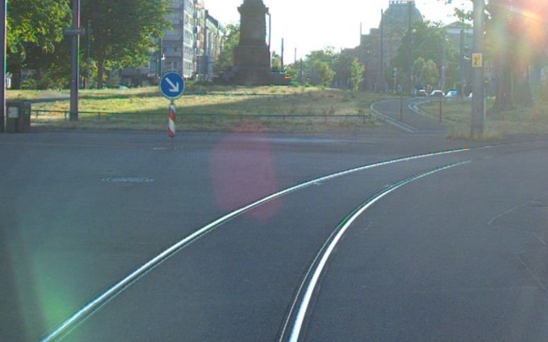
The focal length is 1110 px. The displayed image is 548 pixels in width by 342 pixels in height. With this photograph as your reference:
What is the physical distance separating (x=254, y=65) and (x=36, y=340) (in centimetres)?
7155

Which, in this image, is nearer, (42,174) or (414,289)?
(414,289)

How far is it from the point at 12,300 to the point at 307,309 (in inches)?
81.9

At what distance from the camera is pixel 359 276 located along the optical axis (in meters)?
9.28

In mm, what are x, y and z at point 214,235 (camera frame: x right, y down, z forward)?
(-611, 634, 11676)

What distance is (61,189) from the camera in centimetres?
1627

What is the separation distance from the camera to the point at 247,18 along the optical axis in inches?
3081

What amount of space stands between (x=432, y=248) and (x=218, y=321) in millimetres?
3862

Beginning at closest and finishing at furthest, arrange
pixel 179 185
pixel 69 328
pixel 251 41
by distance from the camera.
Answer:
pixel 69 328 → pixel 179 185 → pixel 251 41

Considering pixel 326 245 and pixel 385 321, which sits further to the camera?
pixel 326 245

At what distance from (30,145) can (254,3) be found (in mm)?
52405

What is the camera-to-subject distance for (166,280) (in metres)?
9.03

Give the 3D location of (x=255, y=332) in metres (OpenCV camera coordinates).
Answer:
(-0.11, 0.98, 7.26)

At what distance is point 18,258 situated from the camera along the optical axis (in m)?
9.86

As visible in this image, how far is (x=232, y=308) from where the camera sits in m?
7.96

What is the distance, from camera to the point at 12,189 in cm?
1628

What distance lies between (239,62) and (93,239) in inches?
2651

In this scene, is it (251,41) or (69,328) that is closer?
(69,328)

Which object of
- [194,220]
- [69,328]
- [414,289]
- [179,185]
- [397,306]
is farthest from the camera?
[179,185]

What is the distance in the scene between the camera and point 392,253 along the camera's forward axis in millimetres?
10485

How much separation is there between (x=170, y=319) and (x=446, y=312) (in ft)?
6.31

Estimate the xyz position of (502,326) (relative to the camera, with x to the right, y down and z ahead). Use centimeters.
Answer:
(151, 98, 731)

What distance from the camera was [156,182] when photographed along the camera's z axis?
17.3m
